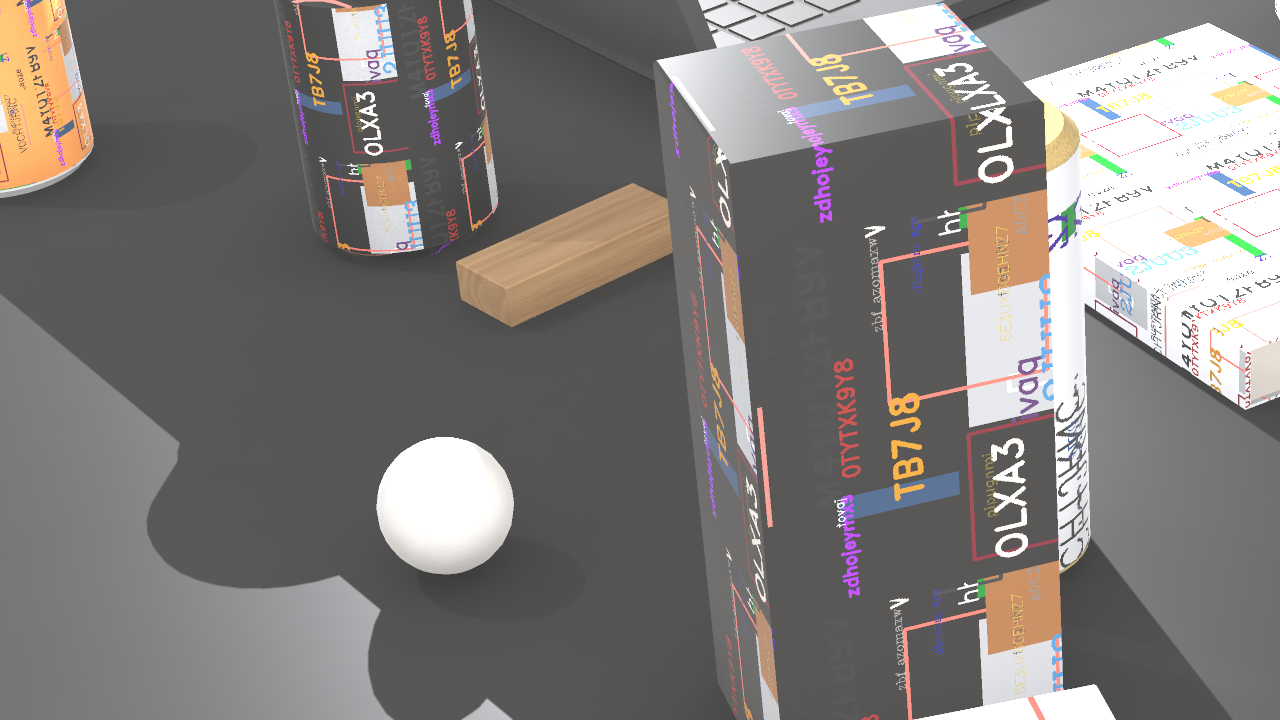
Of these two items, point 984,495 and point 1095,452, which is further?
point 1095,452

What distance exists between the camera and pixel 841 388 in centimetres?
67.4

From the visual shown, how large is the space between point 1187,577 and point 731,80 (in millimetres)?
223

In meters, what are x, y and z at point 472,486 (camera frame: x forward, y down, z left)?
(0.824, 0.036, 0.048)

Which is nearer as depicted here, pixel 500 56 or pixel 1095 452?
pixel 1095 452

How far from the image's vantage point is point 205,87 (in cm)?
117.4

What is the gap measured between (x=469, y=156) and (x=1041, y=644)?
35.9 cm

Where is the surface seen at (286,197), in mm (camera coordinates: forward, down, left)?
(1077, -61, 132)

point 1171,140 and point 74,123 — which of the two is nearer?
point 1171,140

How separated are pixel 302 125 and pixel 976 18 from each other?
0.298m

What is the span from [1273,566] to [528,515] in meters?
0.220

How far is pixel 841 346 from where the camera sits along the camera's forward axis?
66.9cm

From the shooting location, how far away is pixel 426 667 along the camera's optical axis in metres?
0.806

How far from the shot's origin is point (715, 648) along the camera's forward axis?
777 mm

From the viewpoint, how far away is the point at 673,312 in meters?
0.970

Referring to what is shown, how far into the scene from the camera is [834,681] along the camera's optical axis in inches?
28.08

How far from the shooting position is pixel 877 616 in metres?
0.707
